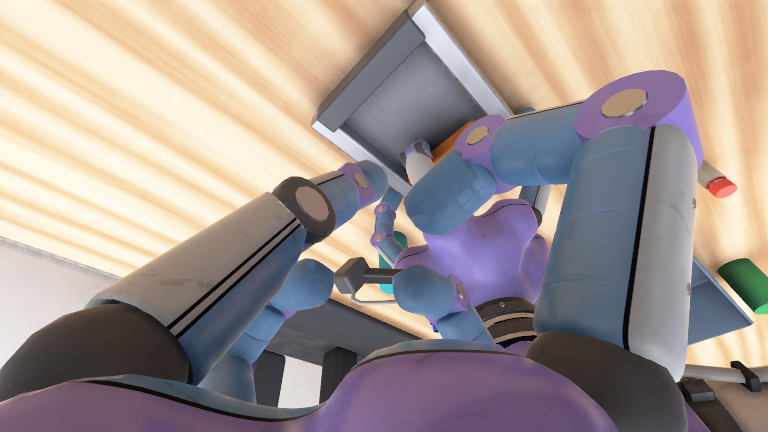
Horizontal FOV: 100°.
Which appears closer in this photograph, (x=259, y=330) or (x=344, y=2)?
(x=259, y=330)

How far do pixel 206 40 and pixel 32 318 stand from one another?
1.763 metres

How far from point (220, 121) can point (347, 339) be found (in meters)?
0.504

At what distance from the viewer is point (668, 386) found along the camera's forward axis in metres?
0.047

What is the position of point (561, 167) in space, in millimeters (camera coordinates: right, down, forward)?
(47, -13, 86)

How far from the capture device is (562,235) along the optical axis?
0.066 m

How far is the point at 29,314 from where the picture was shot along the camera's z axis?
1342 mm

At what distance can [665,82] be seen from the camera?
0.231 ft

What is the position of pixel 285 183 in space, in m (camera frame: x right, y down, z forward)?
(-0.029, -0.010, 0.097)

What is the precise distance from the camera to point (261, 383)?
1220 millimetres

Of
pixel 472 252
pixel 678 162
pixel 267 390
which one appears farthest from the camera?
pixel 267 390

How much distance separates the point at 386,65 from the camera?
0.907ft

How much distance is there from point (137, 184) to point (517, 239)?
0.435 m

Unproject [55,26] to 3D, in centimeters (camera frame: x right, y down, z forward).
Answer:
(-28.0, -16.2, 27.8)

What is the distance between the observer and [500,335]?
0.683ft

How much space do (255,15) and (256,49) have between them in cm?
2.8

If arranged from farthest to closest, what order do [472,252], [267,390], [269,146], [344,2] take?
[267,390], [269,146], [344,2], [472,252]

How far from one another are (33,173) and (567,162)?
0.549 meters

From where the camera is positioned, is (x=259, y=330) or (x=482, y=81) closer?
(x=259, y=330)

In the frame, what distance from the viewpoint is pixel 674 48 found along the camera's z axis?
31.1cm

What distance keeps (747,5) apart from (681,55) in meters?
0.053

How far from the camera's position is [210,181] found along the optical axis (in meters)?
0.401

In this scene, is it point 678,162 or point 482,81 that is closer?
point 678,162
